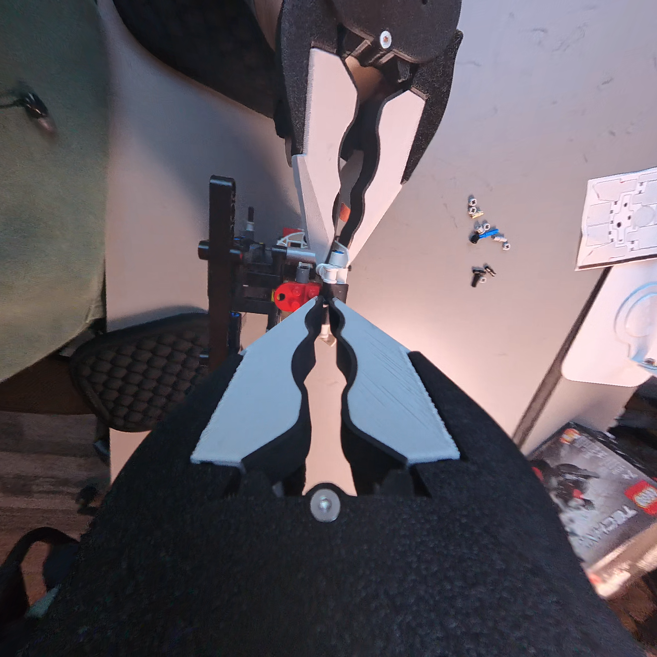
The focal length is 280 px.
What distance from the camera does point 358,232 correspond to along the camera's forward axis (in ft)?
0.532

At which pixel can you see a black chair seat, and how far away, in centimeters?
[142, 370], 30.5 centimeters

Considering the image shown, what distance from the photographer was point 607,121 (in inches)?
11.63

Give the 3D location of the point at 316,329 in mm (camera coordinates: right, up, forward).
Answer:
(-6, 0, 122)

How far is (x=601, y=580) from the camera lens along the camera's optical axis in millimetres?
354

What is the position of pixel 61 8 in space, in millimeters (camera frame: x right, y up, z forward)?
(-182, 217, 187)

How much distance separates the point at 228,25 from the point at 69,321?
0.929 ft

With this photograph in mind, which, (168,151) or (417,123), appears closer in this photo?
(417,123)

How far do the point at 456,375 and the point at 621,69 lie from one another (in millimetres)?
366

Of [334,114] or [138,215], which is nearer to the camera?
[334,114]

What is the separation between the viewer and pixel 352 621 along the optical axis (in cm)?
3.9

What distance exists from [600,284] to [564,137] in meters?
0.197

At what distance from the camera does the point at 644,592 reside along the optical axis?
129.1 centimetres

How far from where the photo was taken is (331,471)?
42.2 cm

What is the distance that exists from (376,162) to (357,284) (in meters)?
0.178

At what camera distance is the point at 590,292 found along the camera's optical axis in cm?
37.0

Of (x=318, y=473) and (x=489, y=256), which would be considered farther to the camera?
(x=318, y=473)

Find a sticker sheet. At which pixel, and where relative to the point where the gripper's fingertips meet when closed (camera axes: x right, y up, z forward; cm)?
(622, 217), offset (35.5, 12.0, 18.1)

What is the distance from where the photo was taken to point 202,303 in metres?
0.308
